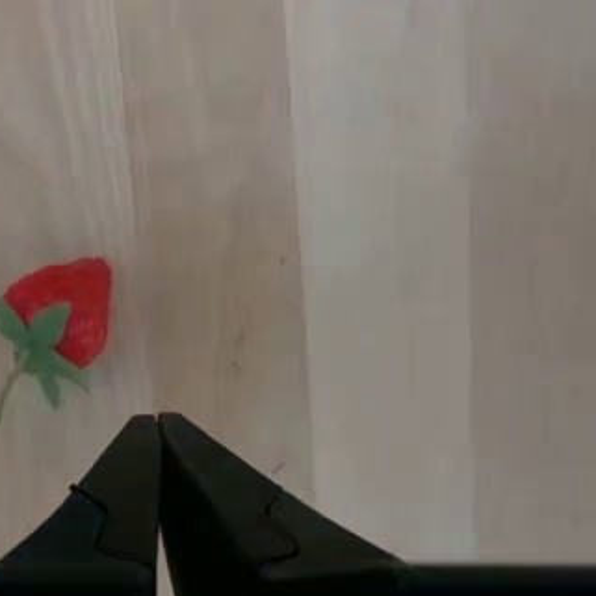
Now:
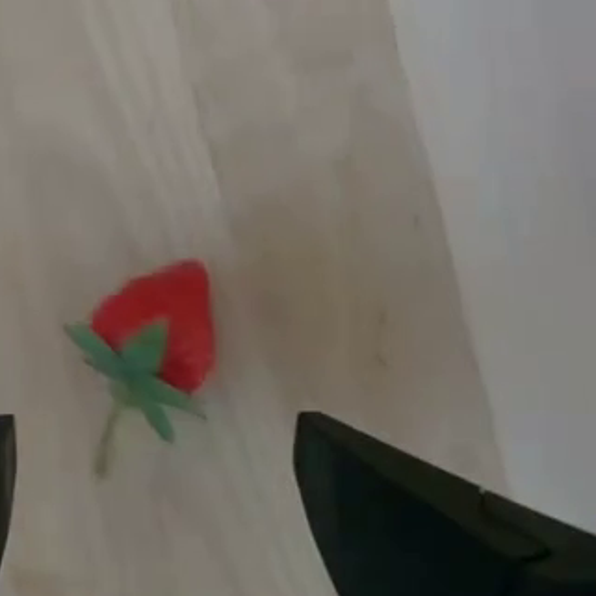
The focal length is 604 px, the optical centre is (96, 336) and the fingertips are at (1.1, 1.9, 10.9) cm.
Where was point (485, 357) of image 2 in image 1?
[313, 376]
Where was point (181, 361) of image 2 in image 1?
[77, 341]
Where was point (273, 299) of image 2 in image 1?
[161, 300]
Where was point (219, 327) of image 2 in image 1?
[113, 316]
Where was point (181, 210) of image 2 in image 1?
[98, 210]
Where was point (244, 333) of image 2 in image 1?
[133, 324]
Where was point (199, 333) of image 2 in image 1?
[95, 321]
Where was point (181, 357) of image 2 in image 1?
[77, 338]
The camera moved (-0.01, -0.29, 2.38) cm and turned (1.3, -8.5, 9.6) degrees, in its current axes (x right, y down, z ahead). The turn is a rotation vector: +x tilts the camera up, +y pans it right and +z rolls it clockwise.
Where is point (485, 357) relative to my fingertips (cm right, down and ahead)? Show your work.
Match in image 1: (313, 376)
Lens distortion: small
With the camera's turn undone = (313, 376) rotated by (-1.3, 8.5, -9.6) degrees = (426, 346)
Disparity in x = 426 - 485 = -59 px
Pixels from centre = 426 - 96 = 330 px
Depth = (focal length * move right - pixels from centre * move ahead) / disparity = (604 * (-0.01) - 330 * 2.38) / (-59) = (-6.04 - 785.4) / (-59) = -791.44 / (-59) = 13.4 cm
Right of the camera = (x - centre x) * depth / focal length = (485 - 96) * 13.4 / 604 = 8.6 cm
Down from the camera = (y - centre y) * depth / focal length = (357 - 336) * 13.4 / 604 = 0.5 cm
From the fingertips = (right, down, depth) - fingertips = (8.6, 0.5, 13.4) - (1.1, 1.9, 10.9) = (7.5, -1.4, 2.5) cm
Between the fingers? no
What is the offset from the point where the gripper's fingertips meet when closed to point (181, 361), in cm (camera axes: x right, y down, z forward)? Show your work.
Match in image 1: (77, 341)
Lens distortion: small, but the point shifts too little to triangulate reliably
Depth ~ 14.1 cm
Right of the camera = (x - centre x) * depth / focal length = (181 - 96) * 14.1 / 604 = 2.0 cm
Down from the camera = (y - centre y) * depth / focal length = (361 - 336) * 14.1 / 604 = 0.6 cm
From the fingertips = (right, down, depth) - fingertips = (2.0, 0.6, 14.1) - (1.1, 1.9, 10.9) = (0.9, -1.3, 3.2) cm
Between the fingers? no
